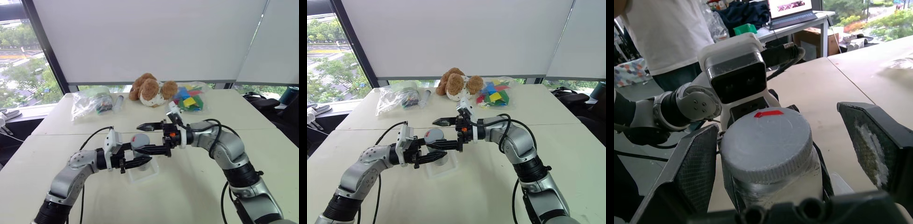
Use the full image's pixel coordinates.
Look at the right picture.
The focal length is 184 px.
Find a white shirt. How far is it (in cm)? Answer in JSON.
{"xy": [669, 33], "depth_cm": 94.5}
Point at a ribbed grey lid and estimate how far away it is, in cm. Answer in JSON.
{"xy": [766, 140], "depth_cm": 8.6}
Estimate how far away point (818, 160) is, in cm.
9.2
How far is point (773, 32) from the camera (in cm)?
116.9
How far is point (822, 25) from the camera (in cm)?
112.3
